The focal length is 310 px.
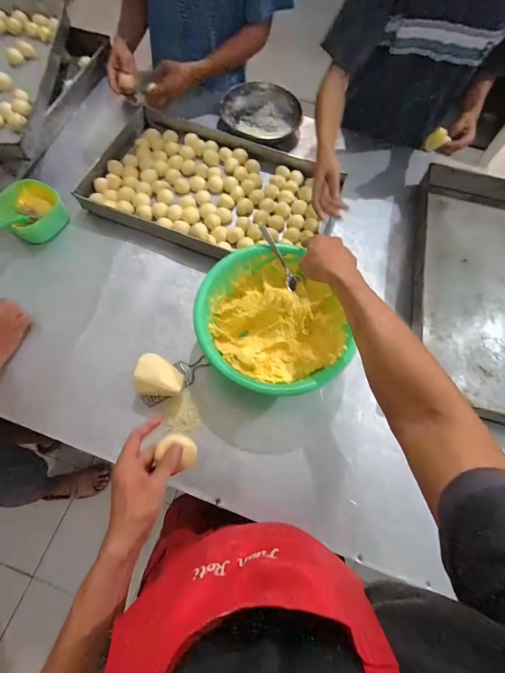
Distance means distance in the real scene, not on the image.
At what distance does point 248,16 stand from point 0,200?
85.7cm

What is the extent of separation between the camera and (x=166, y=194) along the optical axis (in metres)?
0.805

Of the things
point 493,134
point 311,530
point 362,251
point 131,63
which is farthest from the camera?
point 493,134

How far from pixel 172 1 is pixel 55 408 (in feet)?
3.829

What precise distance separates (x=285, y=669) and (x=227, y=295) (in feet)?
1.859

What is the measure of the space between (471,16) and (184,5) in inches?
29.87

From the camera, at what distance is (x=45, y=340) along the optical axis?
2.222 feet

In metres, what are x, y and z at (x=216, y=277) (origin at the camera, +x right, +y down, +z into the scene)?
(-0.072, -0.117, 0.612)

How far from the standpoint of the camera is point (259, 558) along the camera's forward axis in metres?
0.338

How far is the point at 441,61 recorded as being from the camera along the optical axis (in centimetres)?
74.3

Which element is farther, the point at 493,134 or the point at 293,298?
the point at 493,134

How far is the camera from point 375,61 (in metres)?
0.769

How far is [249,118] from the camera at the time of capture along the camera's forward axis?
36.87 inches

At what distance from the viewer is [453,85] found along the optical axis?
0.771m

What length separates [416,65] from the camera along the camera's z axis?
759 mm

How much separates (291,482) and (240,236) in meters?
0.567

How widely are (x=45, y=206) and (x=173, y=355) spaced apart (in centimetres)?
48.8

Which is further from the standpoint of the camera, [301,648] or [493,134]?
[493,134]

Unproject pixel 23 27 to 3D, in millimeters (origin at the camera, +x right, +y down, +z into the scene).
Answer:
(-714, -963, 960)

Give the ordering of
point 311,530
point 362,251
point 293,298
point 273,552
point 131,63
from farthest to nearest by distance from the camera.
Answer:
point 131,63 → point 362,251 → point 293,298 → point 311,530 → point 273,552

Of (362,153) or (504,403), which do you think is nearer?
(504,403)

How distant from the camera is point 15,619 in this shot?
1195 mm

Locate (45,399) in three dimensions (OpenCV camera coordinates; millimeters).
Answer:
(-437, 132, 649)
